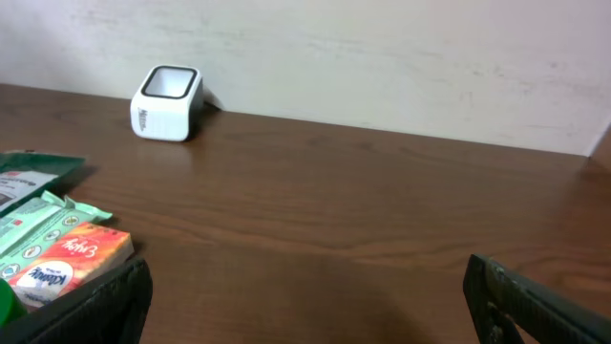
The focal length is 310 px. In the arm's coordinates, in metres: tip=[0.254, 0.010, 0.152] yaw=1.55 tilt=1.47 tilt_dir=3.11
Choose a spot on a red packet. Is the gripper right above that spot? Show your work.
Red packet: pixel (94, 247)
Going straight down, the gripper lands: below the picture
Offset right in the picture: about -0.167 m
Offset up in the picture: about 0.127 m
Picture right, in the arm's axes = (cos(yaw), sin(yaw)) = (cos(1.55), sin(1.55)) = (0.021, 1.000)
Picture up, in the arm's axes = (-sin(yaw), cos(yaw)) = (-1.000, 0.021)
Move = offset right * picture right + offset up * picture up = -0.167 * (0.021, 1.000) + 0.127 * (-1.000, 0.021) = (-0.131, -0.164) m
New position = tip + move = (0.254, 0.010) + (-0.131, -0.164) = (0.123, -0.154) m
Distance to move = sqrt((-0.131)^2 + (-0.164)^2) = 0.210 m
Lined up (within 0.02 m)? 0.210 >= 0.02, so no
